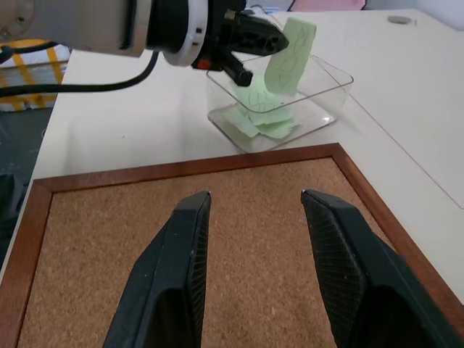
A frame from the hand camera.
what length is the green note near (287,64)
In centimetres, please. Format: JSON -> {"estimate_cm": 7.7}
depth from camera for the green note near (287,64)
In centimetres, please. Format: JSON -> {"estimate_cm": 28.8}
